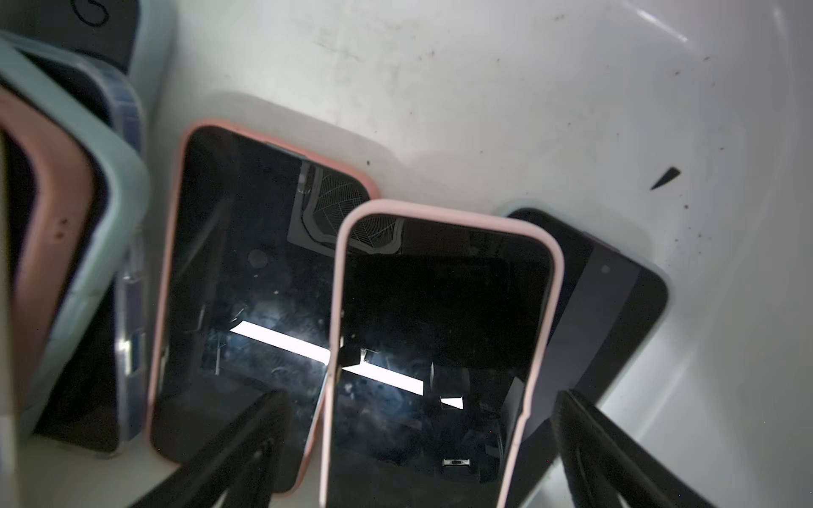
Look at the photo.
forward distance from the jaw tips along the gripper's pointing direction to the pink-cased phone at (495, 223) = 2.9 centimetres
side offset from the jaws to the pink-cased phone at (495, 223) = 2.7 centimetres right
